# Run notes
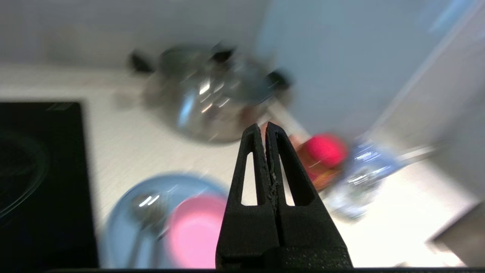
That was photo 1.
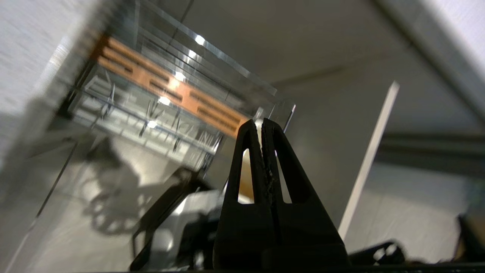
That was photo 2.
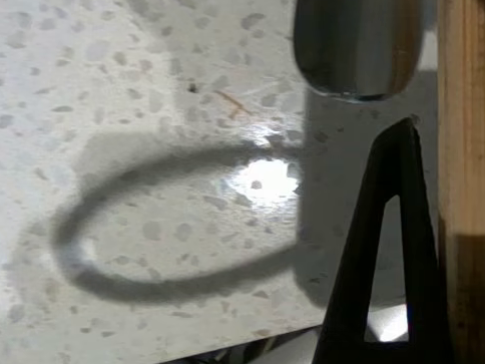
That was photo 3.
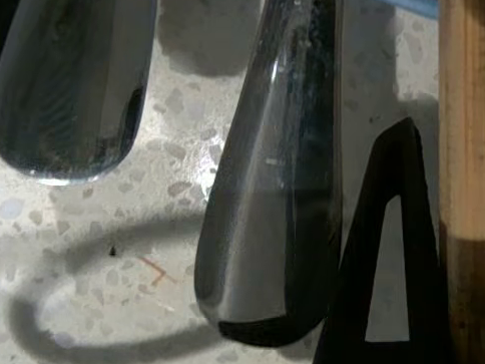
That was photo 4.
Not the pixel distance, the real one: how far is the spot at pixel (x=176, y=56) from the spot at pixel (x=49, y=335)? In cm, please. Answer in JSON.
{"answer_cm": 6.9}
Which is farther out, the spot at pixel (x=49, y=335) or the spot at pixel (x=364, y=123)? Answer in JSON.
{"answer": "spot at pixel (x=49, y=335)"}
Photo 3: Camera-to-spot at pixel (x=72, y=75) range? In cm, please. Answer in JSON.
{"answer_cm": 16.1}
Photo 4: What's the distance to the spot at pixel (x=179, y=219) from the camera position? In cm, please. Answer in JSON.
{"answer_cm": 14.5}
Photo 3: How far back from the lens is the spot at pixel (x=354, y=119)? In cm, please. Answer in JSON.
{"answer_cm": 14.9}
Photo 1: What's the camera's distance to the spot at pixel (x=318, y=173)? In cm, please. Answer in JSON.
{"answer_cm": 47.3}
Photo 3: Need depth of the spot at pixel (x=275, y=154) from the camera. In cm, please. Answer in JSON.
{"answer_cm": 15.5}
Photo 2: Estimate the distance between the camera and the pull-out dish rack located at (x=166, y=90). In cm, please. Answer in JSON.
{"answer_cm": 45.1}
